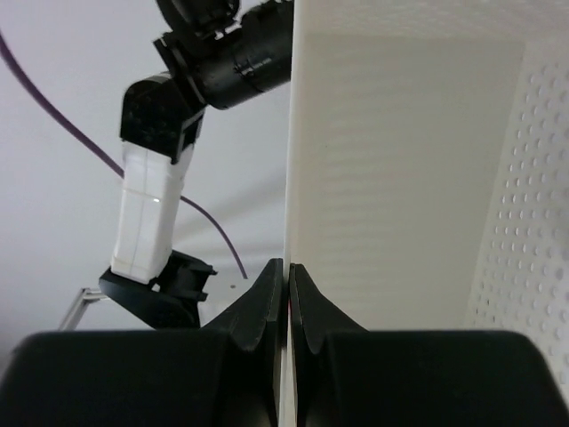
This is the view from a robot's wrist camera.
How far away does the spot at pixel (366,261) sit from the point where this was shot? Looks like 22.6cm.
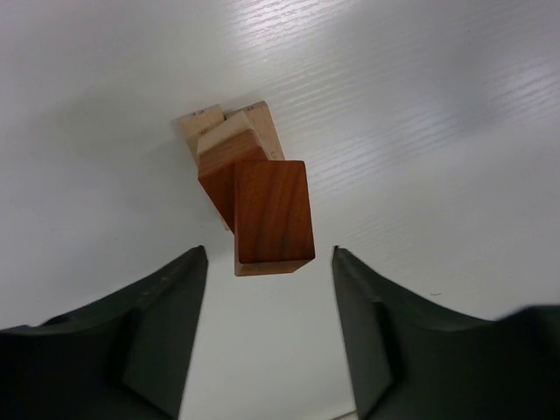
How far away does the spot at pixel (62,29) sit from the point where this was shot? Looks like 16.8cm.
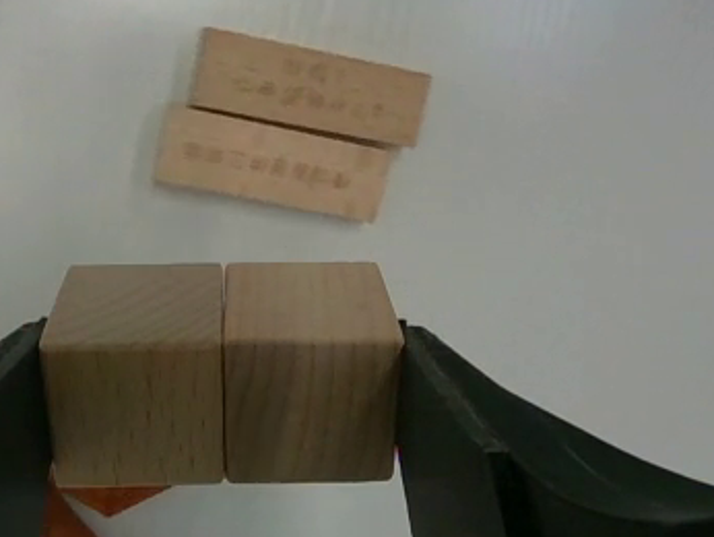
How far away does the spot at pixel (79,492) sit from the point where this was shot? Looks like 27.0cm.
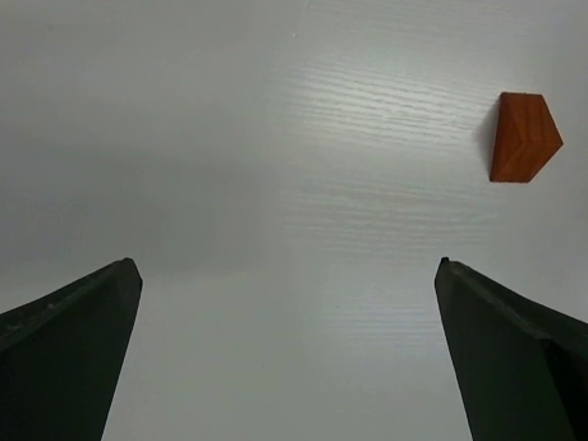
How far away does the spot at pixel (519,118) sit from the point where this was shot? Looks like 30.4cm.
